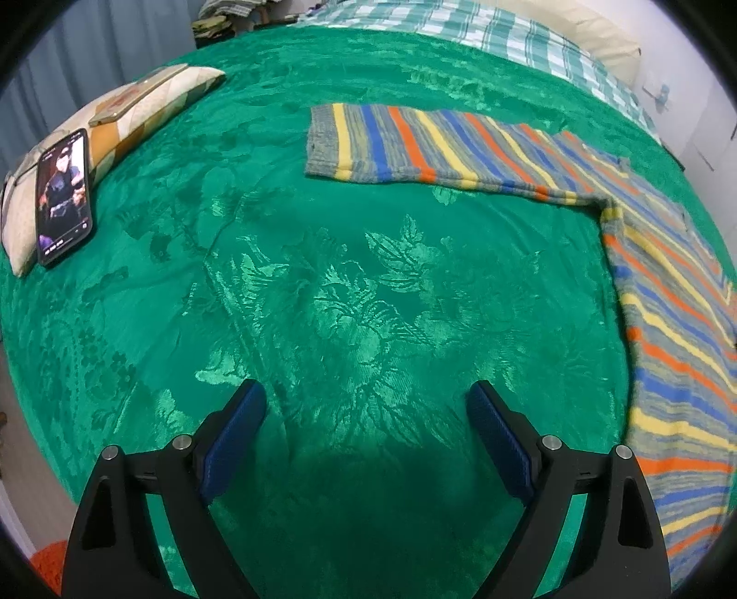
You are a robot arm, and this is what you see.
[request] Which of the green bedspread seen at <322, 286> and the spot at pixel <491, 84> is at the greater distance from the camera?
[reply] Probably the spot at pixel <491, 84>.
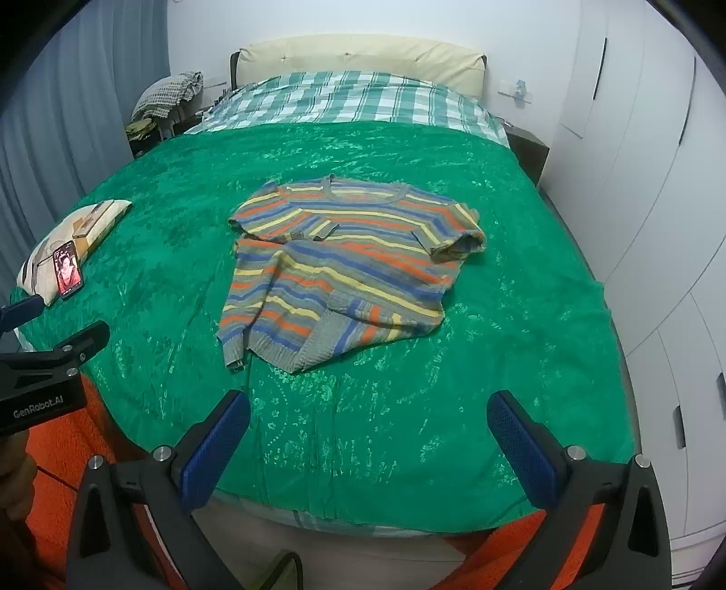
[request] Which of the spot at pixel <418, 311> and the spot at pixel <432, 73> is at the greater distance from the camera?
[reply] Probably the spot at pixel <432, 73>.
